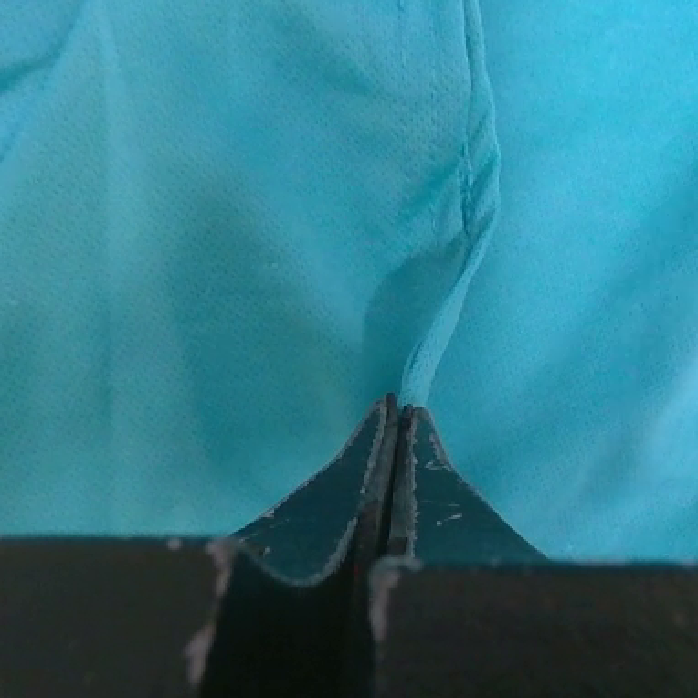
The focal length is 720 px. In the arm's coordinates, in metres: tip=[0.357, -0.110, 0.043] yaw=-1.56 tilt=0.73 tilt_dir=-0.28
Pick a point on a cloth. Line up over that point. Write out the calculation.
Cloth: pixel (181, 181)
Going straight down, the gripper lands at: (386, 397)
Error right in the image ≈ -0.043 m
Error up in the image ≈ 0.049 m
Image right, in the arm's axes = (cos(yaw), sin(yaw)) = (cos(-1.56), sin(-1.56)) = (0.011, -1.000)
Image up, in the arm's axes = (-sin(yaw), cos(yaw)) = (1.000, 0.011)
Move = error right · image right + error up · image up = -0.043 · (0.011, -1.000) + 0.049 · (1.000, 0.011) = (0.049, 0.044) m
Target = tip + move = (0.357, -0.110) + (0.049, 0.044) = (0.406, -0.066) m
Distance to move = √(0.049² + 0.044²) = 0.066 m
Lined up already (within 0.02 m)? 0.066 ≥ 0.02, so no
